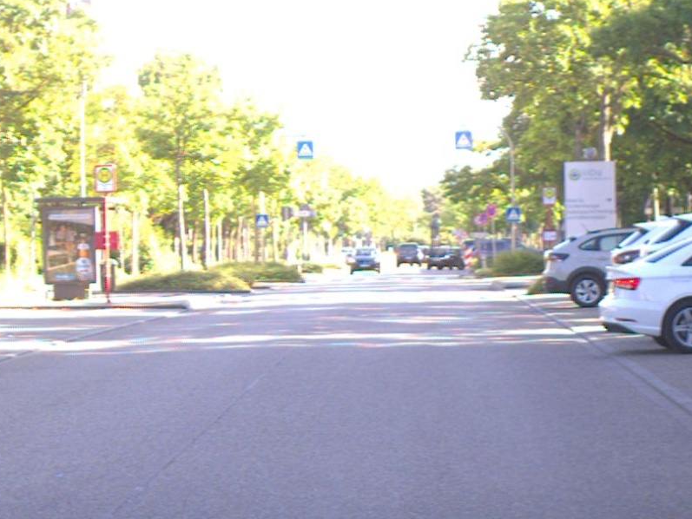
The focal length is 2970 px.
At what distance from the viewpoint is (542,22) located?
75.4m

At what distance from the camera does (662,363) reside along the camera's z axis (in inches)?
1260

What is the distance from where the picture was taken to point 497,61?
78.7 metres

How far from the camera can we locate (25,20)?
172 ft
